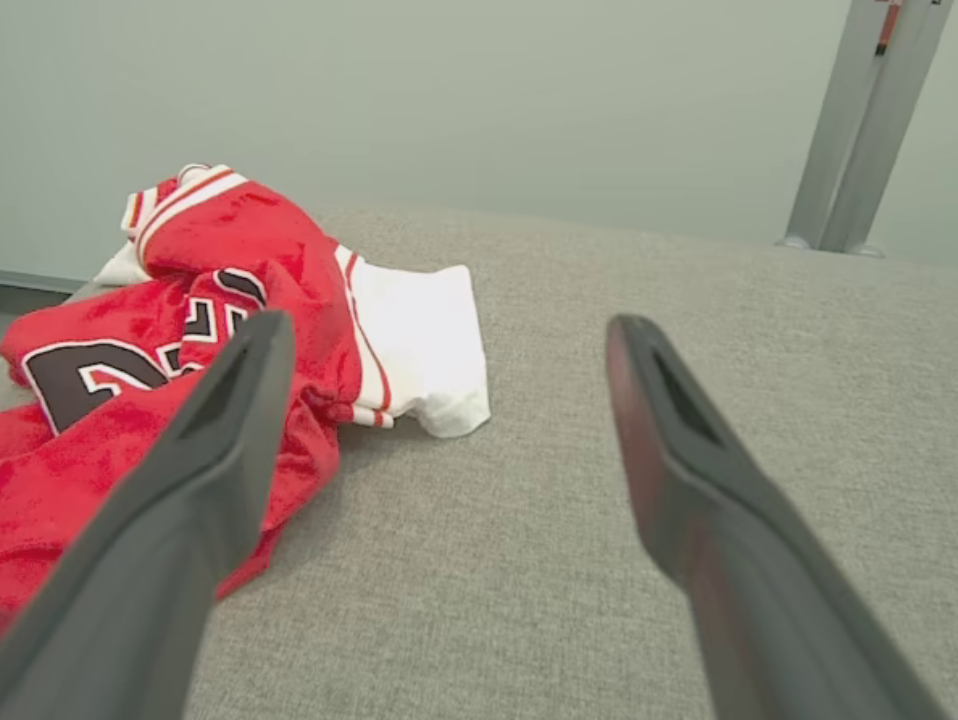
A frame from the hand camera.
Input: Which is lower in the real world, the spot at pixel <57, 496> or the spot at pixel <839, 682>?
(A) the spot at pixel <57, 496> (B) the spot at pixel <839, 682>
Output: A
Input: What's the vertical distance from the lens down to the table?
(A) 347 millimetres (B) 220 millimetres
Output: B
